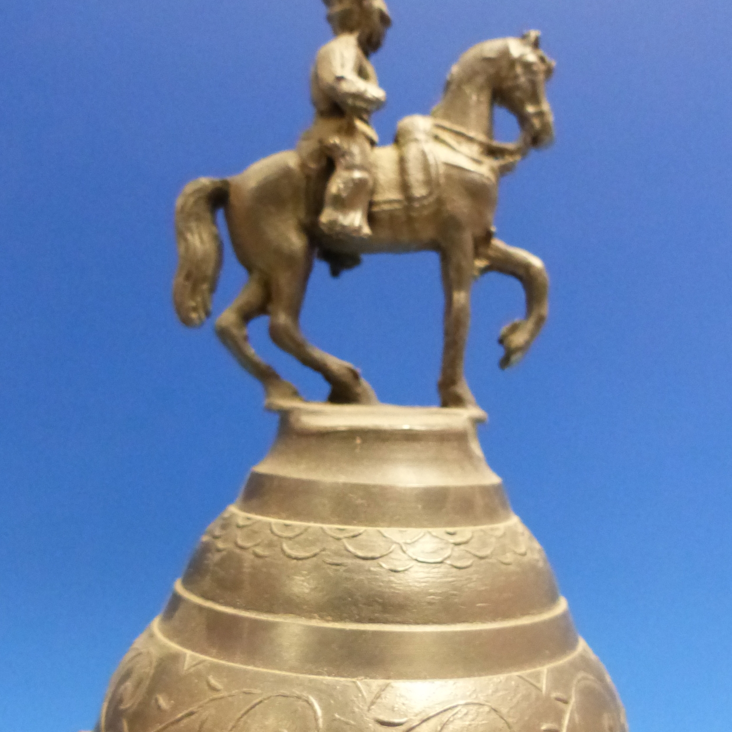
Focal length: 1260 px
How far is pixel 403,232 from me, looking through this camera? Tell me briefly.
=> Depth: 15.8cm.
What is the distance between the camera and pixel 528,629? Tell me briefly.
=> Close to 14.4cm.
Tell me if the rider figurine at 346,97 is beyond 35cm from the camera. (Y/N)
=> N
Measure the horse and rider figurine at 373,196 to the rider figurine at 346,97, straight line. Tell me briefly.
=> approx 1.2cm
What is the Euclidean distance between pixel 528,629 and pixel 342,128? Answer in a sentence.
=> It comes to 6.4cm.
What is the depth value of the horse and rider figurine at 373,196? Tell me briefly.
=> 15.6cm from the camera.
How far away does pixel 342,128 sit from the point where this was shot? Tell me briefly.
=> 15.4cm, roughly.
